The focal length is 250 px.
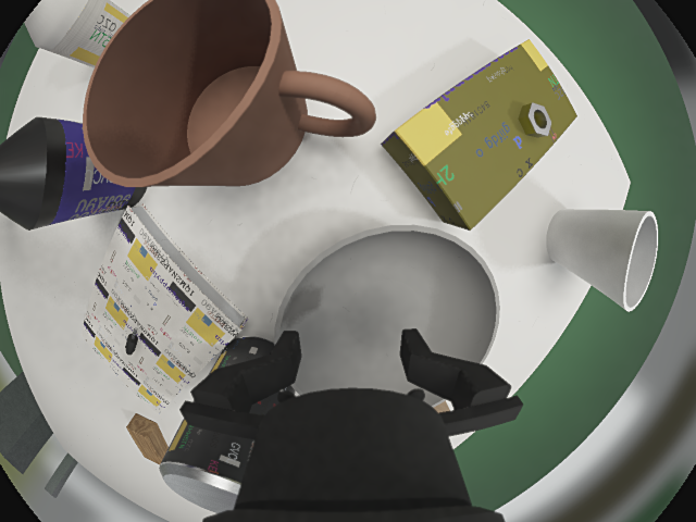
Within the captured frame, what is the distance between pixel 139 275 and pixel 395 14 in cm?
27.3

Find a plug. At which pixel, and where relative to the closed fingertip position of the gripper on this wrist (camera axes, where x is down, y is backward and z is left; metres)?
(132, 342), offset (0.028, -0.033, 0.182)

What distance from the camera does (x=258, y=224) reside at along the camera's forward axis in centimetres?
15.7

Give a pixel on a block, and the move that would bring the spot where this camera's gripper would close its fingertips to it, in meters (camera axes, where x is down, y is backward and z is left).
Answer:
[148, 437], offset (0.179, -0.069, 0.248)

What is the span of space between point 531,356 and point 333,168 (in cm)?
27.4

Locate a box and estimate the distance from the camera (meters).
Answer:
(481,136), 0.113 meters

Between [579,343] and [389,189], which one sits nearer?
[389,189]

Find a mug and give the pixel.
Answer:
(206, 96)

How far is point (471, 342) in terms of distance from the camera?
0.524 feet

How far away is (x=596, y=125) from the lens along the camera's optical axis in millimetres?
145

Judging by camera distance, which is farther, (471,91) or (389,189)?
(389,189)

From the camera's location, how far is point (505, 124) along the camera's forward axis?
0.365ft

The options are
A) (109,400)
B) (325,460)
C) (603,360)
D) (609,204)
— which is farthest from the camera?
(603,360)

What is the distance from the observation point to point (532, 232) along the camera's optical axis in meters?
0.172

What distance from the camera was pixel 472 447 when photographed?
3.956 feet

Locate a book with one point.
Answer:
(159, 310)

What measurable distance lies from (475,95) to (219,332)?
0.733ft

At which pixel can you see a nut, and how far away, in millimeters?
(539,119), 106 millimeters

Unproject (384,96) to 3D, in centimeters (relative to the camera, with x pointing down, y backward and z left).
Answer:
(-10.9, -13.9, -2.4)

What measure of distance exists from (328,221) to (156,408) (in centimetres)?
26.8

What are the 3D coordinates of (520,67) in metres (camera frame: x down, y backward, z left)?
(-0.125, -0.100, -0.112)

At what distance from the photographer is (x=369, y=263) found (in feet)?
0.530

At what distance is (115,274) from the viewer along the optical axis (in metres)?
0.140
